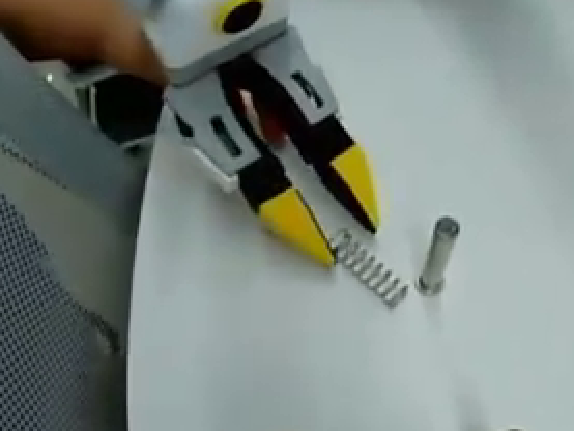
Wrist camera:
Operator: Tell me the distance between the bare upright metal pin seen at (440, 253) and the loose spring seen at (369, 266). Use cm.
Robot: 5.4 cm
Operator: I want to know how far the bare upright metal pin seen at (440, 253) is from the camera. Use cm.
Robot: 19.8 cm
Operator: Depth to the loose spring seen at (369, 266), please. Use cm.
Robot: 24.4 cm
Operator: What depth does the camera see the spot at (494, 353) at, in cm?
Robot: 20.3 cm
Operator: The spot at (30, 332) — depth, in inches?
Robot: 9.2 in
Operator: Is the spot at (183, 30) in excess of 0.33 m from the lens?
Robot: No
